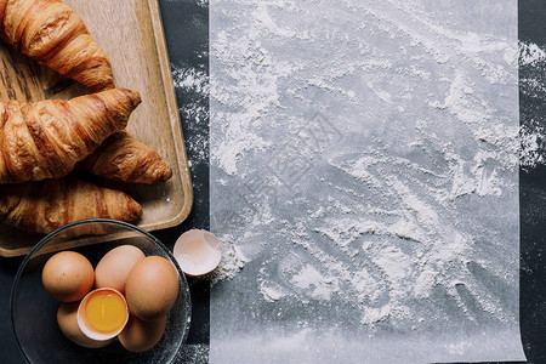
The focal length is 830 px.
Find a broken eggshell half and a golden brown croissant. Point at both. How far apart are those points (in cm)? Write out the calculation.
Broken eggshell half: at (197, 252), depth ≈ 80.5 cm
Golden brown croissant: at (126, 160), depth ≈ 76.6 cm
Difference in the image plane ≈ 10.7 cm
Depth difference = 80.5 - 76.6 = 3.9 cm
Total distance = √(difference in the image plane² + depth difference²) = √(10.7² + 3.9²) = 11.4 cm
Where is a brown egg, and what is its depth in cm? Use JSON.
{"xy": [152, 288], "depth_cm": 70.9}
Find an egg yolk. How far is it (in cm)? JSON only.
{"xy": [104, 312], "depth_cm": 72.7}
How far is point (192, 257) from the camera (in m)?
0.803
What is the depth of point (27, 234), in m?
0.789
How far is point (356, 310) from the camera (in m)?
0.823
